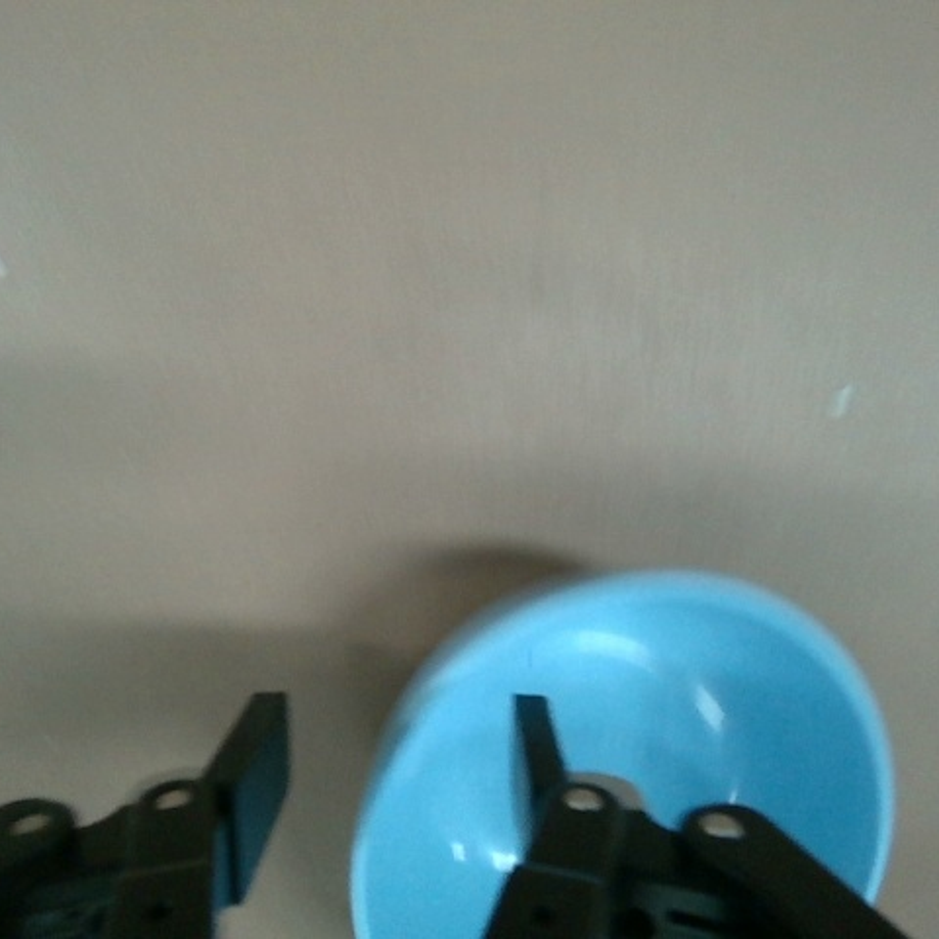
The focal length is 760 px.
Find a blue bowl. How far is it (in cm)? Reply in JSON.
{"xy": [697, 689], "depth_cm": 20.7}
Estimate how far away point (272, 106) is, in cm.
18.7
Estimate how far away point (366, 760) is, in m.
0.214
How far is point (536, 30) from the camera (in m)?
0.196
